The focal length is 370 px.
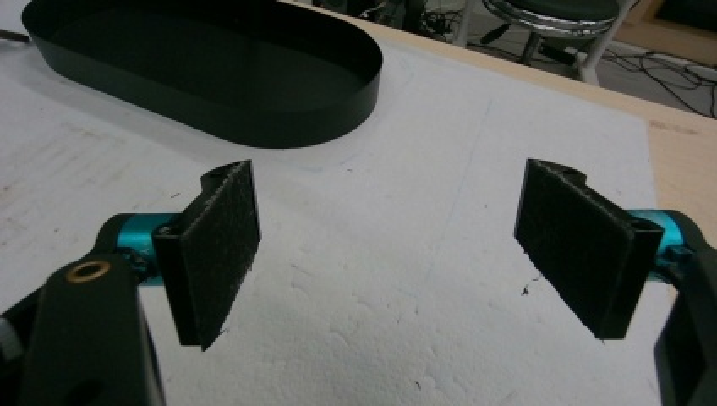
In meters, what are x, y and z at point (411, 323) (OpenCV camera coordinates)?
(0.025, 0.057, 0.171)

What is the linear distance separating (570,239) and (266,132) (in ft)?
0.630

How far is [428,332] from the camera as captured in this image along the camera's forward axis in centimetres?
16.9

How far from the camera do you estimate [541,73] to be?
0.377 m

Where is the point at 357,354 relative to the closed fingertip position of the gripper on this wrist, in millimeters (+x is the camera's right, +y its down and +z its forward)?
(-9, 60, 47)

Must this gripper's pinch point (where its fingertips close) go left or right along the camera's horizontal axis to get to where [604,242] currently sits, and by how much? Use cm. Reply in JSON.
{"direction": "right", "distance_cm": 4.3}

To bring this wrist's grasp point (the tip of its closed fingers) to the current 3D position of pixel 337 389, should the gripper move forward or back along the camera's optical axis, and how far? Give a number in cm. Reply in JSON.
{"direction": "forward", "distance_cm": 3.7}

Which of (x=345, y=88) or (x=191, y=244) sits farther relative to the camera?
(x=345, y=88)

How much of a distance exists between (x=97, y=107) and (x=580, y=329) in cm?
33.2

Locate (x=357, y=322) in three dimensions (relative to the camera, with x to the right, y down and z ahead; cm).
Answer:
(0.0, 5.5, 17.0)

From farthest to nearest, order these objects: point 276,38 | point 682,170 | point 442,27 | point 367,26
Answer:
point 442,27, point 367,26, point 276,38, point 682,170

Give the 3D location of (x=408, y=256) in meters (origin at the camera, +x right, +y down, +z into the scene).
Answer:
(0.027, 0.029, 0.197)

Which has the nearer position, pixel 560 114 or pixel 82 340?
pixel 82 340

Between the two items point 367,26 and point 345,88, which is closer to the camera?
point 345,88

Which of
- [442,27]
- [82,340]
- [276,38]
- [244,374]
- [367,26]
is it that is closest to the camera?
[82,340]

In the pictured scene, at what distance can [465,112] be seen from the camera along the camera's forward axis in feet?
0.966

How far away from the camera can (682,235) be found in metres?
0.077

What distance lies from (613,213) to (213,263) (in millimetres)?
87

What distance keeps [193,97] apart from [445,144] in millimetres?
172

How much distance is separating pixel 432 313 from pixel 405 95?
192mm

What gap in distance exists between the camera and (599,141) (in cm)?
28.1

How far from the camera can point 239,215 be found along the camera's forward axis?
3.83 inches

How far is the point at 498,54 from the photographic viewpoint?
69.74 inches

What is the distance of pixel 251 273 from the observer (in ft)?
0.600

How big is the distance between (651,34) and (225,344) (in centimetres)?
263.1

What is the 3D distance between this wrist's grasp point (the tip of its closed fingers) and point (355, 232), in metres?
0.093

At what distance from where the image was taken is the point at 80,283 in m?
0.062
